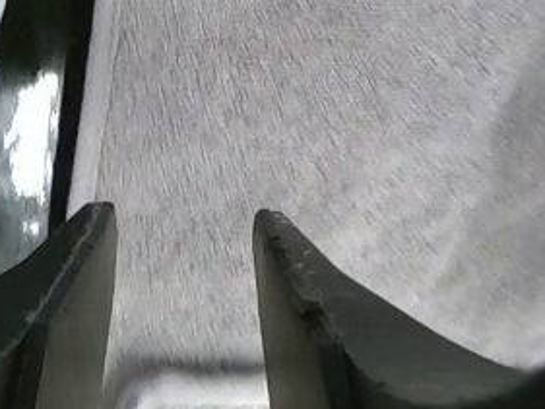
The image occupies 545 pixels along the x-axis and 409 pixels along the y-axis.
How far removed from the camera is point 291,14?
190mm

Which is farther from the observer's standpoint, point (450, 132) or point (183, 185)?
point (450, 132)

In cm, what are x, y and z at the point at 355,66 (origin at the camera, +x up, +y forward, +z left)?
(3.8, 20.8, -2.2)

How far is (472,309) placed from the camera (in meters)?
0.287

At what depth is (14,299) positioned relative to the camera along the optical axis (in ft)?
0.300

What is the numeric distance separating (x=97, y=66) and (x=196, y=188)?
47mm

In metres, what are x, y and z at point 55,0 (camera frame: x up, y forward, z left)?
(0.045, 0.161, 0.048)

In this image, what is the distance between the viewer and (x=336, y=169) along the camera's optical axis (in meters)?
0.224

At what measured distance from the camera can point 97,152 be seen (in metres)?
0.186

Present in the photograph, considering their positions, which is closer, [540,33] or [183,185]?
[183,185]

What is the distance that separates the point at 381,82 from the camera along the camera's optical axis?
21.4 centimetres

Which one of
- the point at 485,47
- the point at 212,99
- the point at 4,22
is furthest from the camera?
the point at 485,47

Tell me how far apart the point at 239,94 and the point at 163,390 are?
0.329ft

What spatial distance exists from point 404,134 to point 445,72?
2.1 centimetres

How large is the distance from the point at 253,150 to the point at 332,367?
0.134 metres

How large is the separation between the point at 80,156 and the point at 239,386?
105 mm

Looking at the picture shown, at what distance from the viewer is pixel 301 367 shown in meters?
0.095

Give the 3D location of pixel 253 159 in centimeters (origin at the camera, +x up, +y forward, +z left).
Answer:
(1.2, 20.9, 0.6)

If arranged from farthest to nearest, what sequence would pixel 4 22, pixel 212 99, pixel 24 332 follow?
1. pixel 212 99
2. pixel 4 22
3. pixel 24 332

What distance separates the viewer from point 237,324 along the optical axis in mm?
239

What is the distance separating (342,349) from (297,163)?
13.9 centimetres

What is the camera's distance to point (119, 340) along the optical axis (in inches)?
8.69

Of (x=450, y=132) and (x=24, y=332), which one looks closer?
(x=24, y=332)
